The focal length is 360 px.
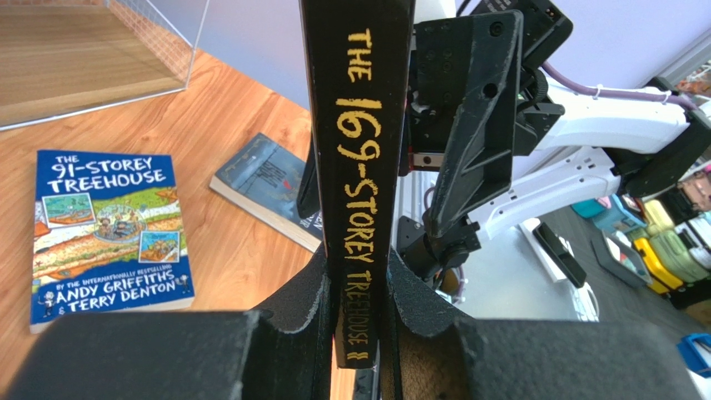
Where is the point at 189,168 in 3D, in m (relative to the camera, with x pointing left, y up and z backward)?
(0.240, 0.049, -0.502)

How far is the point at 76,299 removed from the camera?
0.33 m

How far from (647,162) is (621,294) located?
306.0 cm

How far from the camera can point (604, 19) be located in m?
0.60

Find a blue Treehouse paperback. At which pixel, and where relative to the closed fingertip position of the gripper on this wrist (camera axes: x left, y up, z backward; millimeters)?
(109, 229), offset (263, -9, -226)

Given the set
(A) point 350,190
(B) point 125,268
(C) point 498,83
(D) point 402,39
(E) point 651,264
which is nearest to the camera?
(D) point 402,39

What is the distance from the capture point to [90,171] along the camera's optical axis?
400 mm

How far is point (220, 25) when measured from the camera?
0.65m

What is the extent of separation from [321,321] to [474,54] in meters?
0.17

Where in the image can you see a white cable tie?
[599, 89]

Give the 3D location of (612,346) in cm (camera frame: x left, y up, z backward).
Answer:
(-2.3, -1.3, -3.2)

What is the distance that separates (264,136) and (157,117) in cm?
15.8

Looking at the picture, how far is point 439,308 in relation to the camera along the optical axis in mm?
81

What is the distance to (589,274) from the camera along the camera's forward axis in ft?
8.91

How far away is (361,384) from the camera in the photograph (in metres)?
0.45

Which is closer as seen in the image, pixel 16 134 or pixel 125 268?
pixel 125 268

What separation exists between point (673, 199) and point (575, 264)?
3.47 m

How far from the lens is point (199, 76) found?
2.044 feet

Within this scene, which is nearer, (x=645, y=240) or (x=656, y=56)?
(x=656, y=56)
